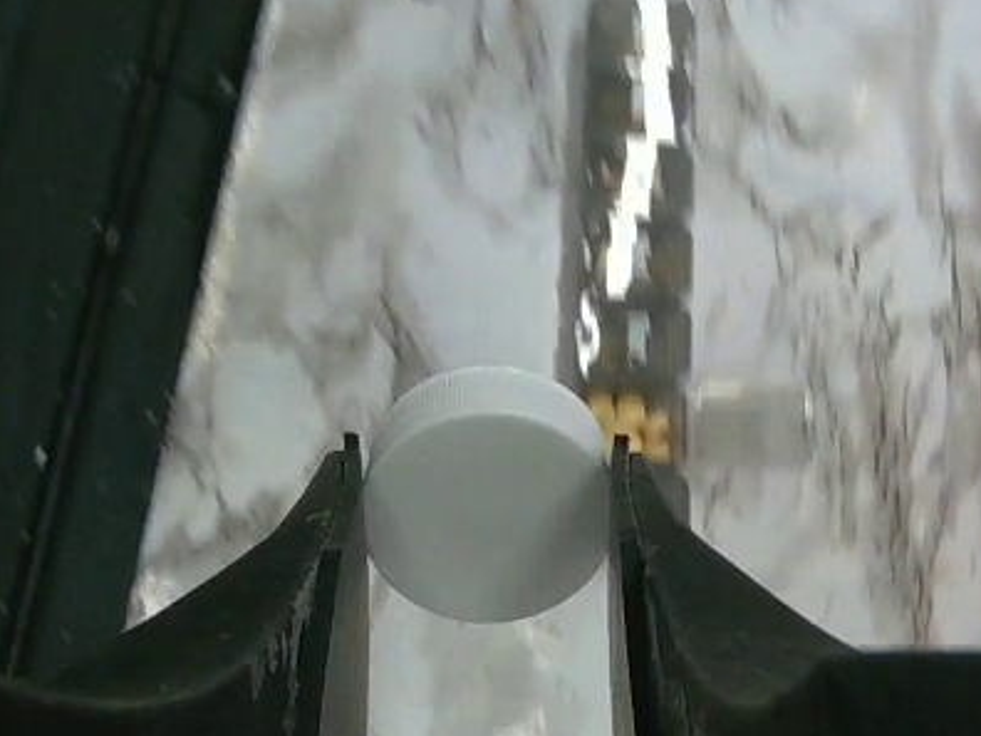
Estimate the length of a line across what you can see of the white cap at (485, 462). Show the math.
Actual size ~ 3.9 cm
Opposite edges: (485, 368), (485, 620)
Size in pixels = 620 - 368 = 252 px
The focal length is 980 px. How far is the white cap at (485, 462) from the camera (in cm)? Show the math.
Distance = focal length * actual size / size in pixels = 980 * 3.9 / 252 = 15.2 cm
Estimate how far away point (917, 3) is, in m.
0.393
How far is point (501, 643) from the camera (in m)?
0.330
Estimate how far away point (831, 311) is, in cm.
36.6
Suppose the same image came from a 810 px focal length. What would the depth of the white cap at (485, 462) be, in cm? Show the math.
Distance = focal length * actual size / size in pixels = 810 * 3.9 / 252 = 12.5 cm
